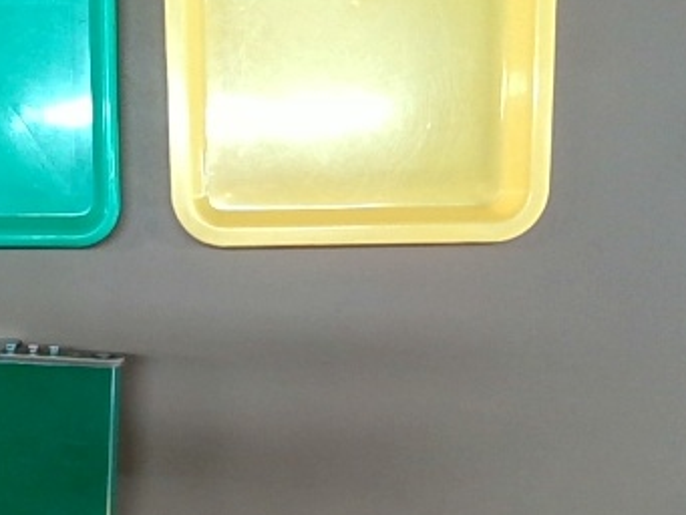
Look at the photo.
- depth of the spot at column 385, row 69
No need to be exact.
- 58 centimetres from the camera.
- Say the depth of the spot at column 27, row 405. No need to be exact.
- The spot at column 27, row 405 sits about 49 centimetres away.
- Estimate the distance from the camera to the spot at column 546, row 127. No need to be exact.
- I'd estimate 57 centimetres.
- How distant is the spot at column 27, row 405 from the spot at column 328, row 310? No need to be exact.
- Straight line: 23 centimetres.
- What's the distance between the spot at column 546, row 127 and the spot at column 596, row 155? No need to be exact.
- I'd say 5 centimetres.
- How far is the spot at column 67, row 262 from me, looking through this camera? No need to be exact.
- Approximately 55 centimetres.
- Length of the straight line joining the spot at column 117, row 151 and the spot at column 385, row 69? No need to be exact.
- About 20 centimetres apart.
- How much distance separates the camera from the spot at column 328, row 310? No need to be exact.
- Roughly 58 centimetres from the viewpoint.
